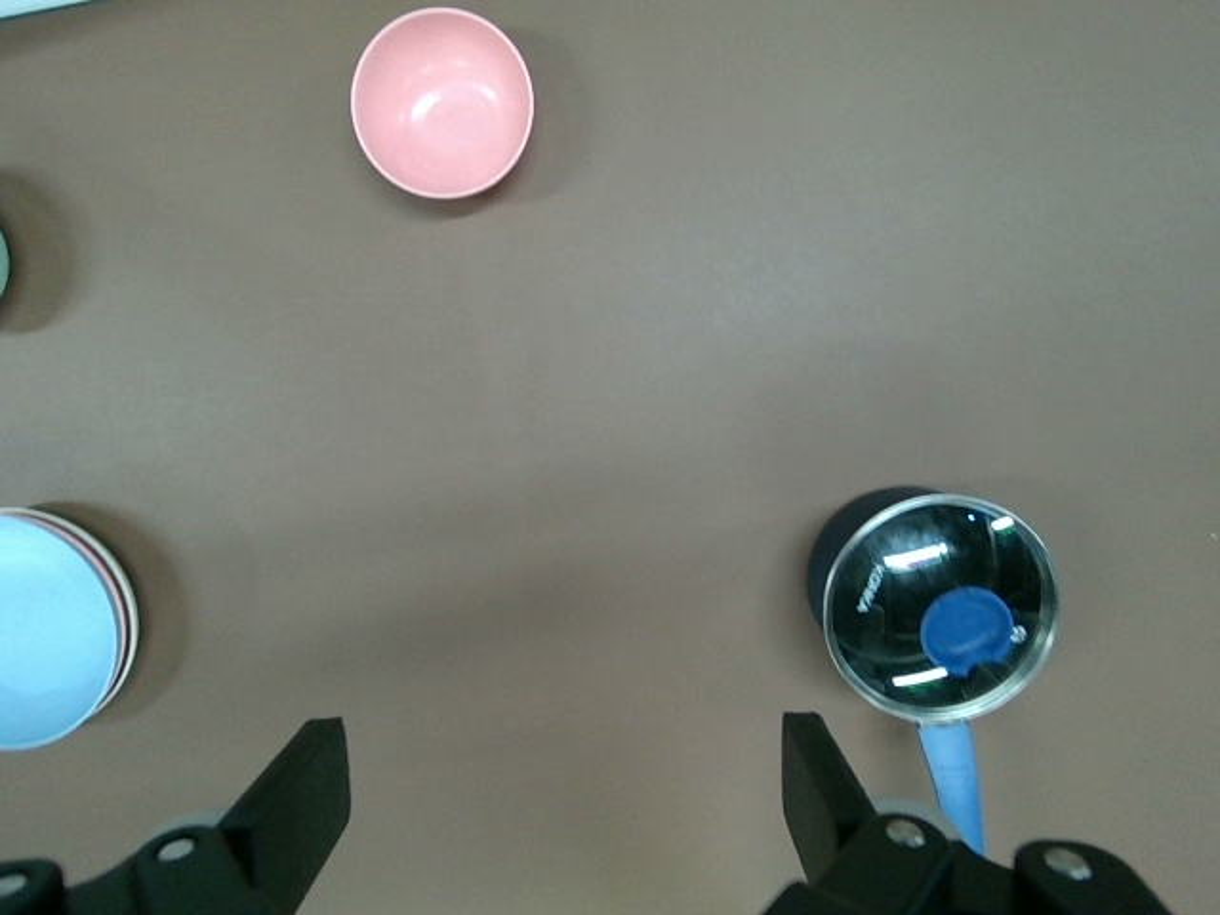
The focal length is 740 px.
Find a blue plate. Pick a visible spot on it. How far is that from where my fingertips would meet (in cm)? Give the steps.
Where the fingertips would meet: pixel (566, 729), depth: about 16.4 cm
Blue plate: pixel (42, 633), depth: about 63.8 cm
Forward = object depth - fingertip depth = 63.8 - 16.4 = 47.4 cm
Right of the fingertips: about -48.9 cm
Down from the fingertips: about 9.2 cm
Total distance = sqrt(forward^2 + right^2 + down^2) = sqrt(47.4^2 + (-48.9)^2 + 9.2^2) = 68.7 cm
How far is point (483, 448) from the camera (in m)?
0.63
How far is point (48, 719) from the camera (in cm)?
63.3
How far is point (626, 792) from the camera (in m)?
0.66
